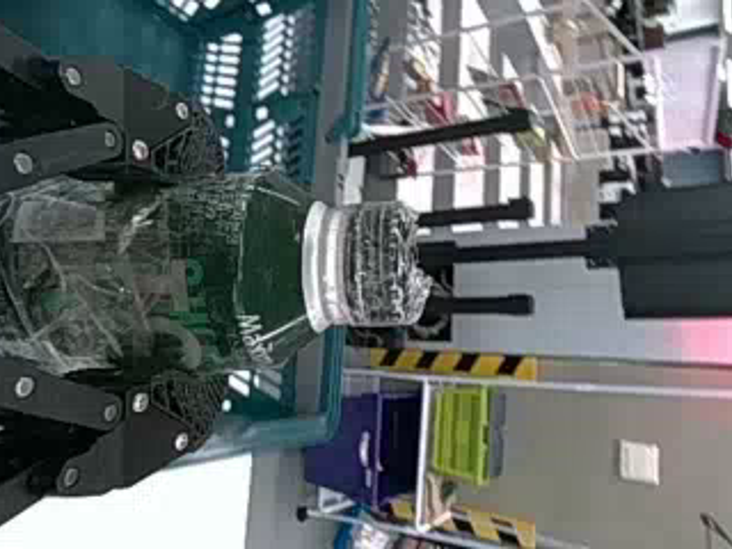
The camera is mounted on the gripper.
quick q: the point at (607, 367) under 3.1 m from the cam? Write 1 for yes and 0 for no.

1

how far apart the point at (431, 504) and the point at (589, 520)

They're about 0.58 m apart.

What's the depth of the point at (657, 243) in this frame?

1.11 m or so.

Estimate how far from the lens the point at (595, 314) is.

Looks like 1.88 m.

